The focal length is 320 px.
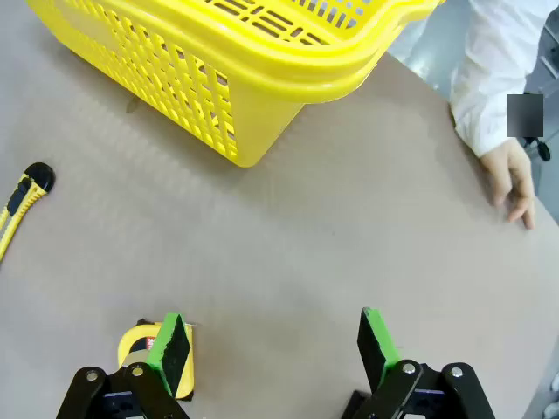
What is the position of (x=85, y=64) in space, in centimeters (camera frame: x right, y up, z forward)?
(-20.4, 16.0, 26.2)

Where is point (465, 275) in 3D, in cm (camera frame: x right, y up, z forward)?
(19.1, -6.1, 28.4)

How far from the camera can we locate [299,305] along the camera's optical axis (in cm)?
25.1

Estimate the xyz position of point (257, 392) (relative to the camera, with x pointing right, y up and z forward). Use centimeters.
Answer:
(-1.8, -14.3, 23.1)

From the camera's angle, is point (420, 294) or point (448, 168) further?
point (448, 168)

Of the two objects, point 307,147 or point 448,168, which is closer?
point 307,147

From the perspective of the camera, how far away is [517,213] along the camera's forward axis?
0.984 feet

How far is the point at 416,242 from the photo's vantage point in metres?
0.280

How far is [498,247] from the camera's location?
0.299 metres

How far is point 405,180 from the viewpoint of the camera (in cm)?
29.1

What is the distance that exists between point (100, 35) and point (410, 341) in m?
0.347

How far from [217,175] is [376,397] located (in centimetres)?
21.7

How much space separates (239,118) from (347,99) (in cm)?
17.9

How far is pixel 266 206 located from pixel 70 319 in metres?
0.196

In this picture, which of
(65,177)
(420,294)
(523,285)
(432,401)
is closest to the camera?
(432,401)

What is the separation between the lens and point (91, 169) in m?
0.244

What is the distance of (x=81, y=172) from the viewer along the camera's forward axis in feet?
0.795

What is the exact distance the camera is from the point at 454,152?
31.1cm

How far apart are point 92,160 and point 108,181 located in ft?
0.092

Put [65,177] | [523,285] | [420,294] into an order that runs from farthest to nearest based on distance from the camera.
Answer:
[523,285] → [420,294] → [65,177]

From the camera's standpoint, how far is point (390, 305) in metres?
0.264

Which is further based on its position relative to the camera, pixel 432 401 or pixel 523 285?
pixel 523 285

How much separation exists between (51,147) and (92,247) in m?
0.110
